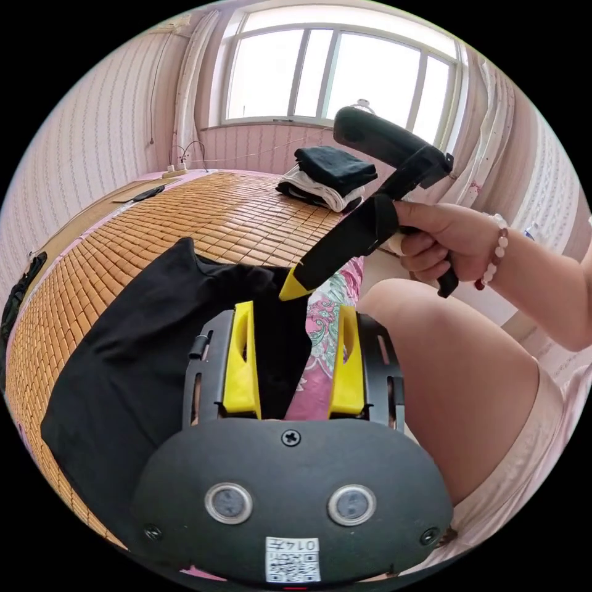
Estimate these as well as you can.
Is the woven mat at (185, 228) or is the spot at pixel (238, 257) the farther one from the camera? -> The woven mat at (185, 228)
